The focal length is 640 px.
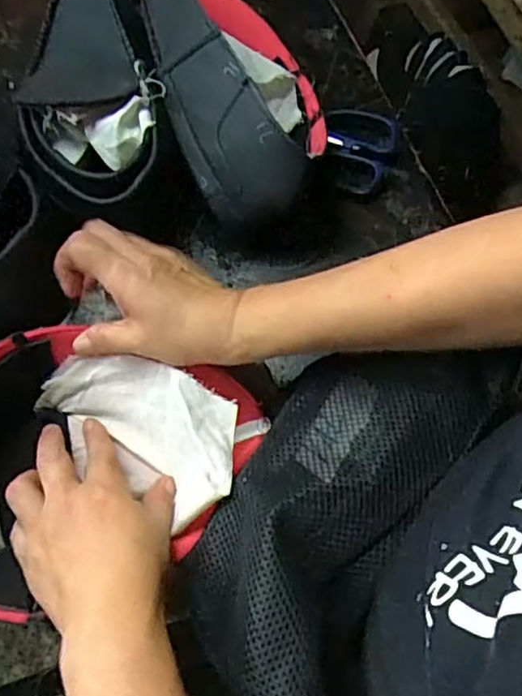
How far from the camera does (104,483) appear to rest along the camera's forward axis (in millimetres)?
386

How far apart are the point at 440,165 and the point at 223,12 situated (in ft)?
2.628

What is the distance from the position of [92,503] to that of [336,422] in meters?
0.152

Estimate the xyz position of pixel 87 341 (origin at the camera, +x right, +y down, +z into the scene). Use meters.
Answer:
(-0.116, -0.004, 0.431)

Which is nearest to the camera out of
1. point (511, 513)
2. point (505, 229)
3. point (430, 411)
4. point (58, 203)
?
point (511, 513)

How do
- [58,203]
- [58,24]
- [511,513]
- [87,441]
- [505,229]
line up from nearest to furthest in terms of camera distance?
[511,513]
[505,229]
[87,441]
[58,203]
[58,24]

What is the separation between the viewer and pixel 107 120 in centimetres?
50.1

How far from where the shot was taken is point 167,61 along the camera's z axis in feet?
1.731

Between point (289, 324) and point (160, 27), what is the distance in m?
0.306

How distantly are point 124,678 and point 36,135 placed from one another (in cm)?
37.9

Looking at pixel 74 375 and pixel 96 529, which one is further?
pixel 74 375

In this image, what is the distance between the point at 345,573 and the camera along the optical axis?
1.164ft

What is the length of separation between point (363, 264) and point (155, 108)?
0.222m

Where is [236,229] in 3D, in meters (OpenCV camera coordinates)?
(-0.020, -0.095, 0.519)

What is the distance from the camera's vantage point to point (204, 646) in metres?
0.342

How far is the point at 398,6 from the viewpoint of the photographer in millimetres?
1438

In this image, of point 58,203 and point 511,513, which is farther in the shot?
point 58,203

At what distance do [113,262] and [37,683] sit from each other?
281mm

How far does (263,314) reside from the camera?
0.389 metres

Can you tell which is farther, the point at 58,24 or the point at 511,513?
the point at 58,24

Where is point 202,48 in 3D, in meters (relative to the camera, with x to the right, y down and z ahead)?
(-0.043, -0.220, 0.480)

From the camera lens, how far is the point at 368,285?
1.195ft

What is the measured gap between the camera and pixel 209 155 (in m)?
0.494
